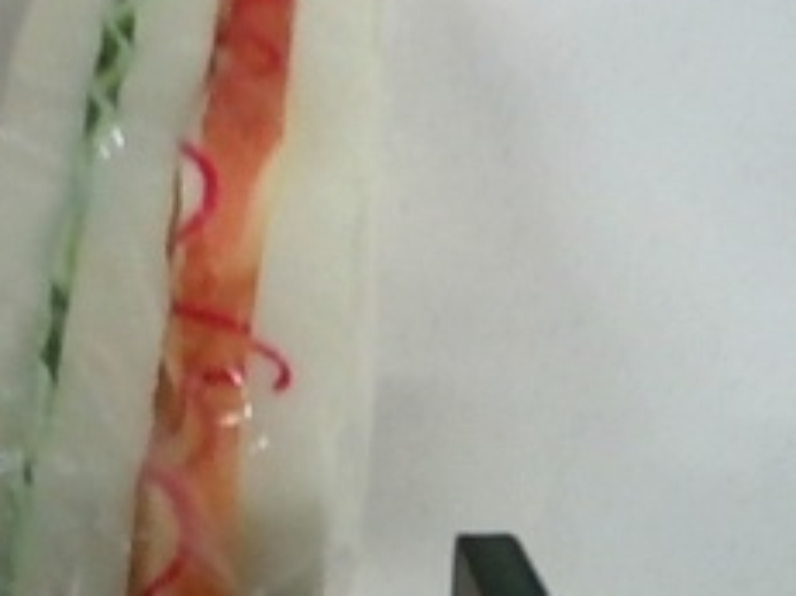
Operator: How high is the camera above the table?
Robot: 23 cm.
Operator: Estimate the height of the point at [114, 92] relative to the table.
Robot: 4 cm.
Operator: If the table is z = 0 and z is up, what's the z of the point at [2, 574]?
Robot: 8 cm.
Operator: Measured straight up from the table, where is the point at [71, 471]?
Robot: 7 cm.
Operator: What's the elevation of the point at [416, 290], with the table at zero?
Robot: 0 cm.
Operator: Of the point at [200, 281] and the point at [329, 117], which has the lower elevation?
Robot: The point at [329, 117].
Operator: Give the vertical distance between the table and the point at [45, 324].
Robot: 6 cm.
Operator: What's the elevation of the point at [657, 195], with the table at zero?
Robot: 0 cm.
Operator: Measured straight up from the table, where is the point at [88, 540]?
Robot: 8 cm.
